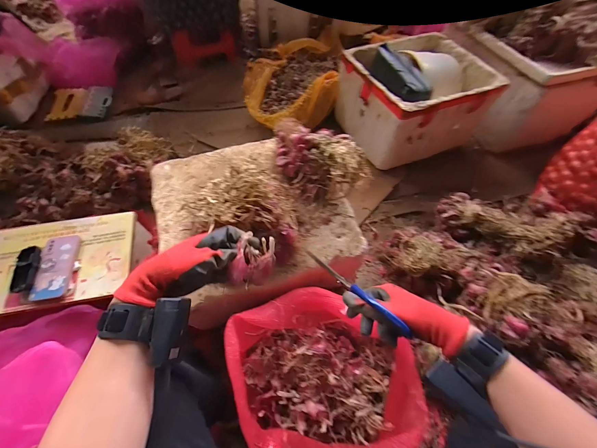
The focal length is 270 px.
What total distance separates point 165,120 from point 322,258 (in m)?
1.08

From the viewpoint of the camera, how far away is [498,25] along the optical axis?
1055 mm

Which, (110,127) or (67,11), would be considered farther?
(67,11)

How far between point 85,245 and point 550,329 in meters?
1.25

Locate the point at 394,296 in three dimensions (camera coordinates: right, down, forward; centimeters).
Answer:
(13.2, 9.9, 36.4)

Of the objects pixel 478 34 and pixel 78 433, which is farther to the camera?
pixel 478 34

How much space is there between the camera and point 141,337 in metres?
0.29

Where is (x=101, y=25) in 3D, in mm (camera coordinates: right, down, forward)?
(-1031, -1036, 1387)

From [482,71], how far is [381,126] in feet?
1.57

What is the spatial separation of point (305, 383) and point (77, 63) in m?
1.83

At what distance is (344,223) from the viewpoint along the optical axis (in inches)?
24.60

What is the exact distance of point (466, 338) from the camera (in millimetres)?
308

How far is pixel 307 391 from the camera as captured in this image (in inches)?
19.55

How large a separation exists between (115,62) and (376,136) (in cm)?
144.9

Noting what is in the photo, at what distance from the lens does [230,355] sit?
0.43 metres

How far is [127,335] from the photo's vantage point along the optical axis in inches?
11.14

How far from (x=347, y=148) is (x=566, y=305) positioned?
2.843ft

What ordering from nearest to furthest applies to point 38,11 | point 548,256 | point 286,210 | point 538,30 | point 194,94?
point 286,210
point 548,256
point 538,30
point 194,94
point 38,11

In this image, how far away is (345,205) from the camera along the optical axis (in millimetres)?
654

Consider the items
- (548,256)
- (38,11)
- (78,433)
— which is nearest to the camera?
(78,433)

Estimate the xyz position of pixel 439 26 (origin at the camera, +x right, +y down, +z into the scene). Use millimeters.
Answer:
(648, -910, 1220)

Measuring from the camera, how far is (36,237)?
2.337ft

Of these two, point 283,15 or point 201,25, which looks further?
point 283,15
